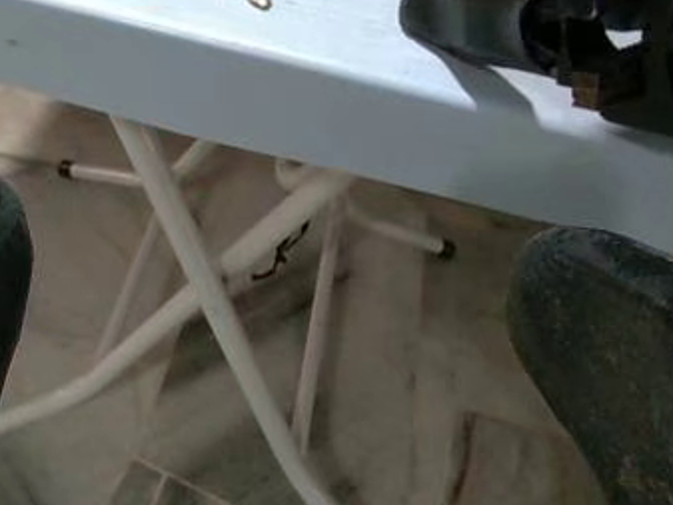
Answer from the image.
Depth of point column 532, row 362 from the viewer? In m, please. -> 0.105 m
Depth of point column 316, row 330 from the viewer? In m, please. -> 0.892 m
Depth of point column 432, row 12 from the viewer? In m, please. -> 0.256 m
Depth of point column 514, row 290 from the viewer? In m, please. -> 0.110 m
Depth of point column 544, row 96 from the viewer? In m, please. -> 0.261 m
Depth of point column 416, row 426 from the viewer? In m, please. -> 0.987 m
